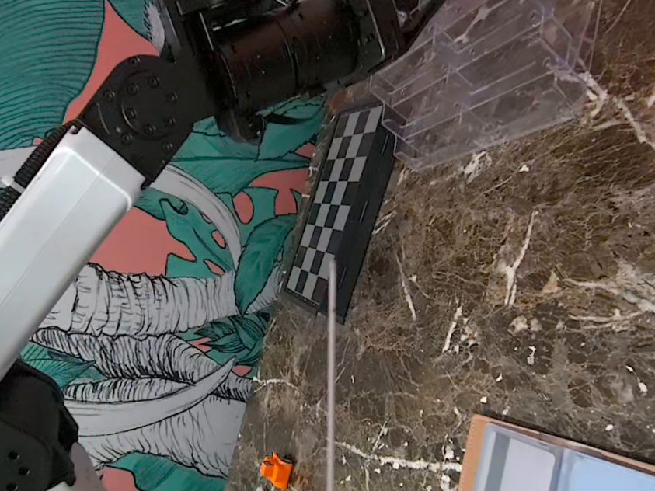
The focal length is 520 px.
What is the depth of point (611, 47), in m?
0.38
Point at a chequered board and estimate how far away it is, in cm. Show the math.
Pixel: (352, 181)
Edges: (313, 307), (373, 104)
Size in the image = sqrt((373 - 313)^2 + (307 - 104)^2) = 212 px
Real size: about 23.2 cm
Depth = focal length * real size / size in the image = 520 * 23.2 / 212 = 56.9 cm
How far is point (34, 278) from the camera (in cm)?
34.0
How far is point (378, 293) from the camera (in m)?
0.57
